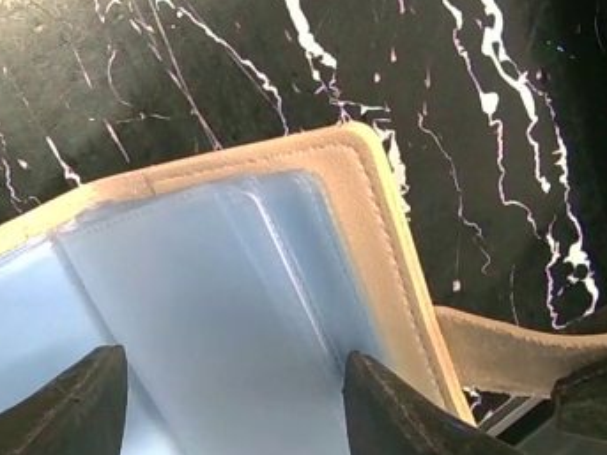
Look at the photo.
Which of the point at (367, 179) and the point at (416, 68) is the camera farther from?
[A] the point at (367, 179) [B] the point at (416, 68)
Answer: B
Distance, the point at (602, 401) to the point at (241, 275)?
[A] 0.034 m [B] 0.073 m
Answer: B
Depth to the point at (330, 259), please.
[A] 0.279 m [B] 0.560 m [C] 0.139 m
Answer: C
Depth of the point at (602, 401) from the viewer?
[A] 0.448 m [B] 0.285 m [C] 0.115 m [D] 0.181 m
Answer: C
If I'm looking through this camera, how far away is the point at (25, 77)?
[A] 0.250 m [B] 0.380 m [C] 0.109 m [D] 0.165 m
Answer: D
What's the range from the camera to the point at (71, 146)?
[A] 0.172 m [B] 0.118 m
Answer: A
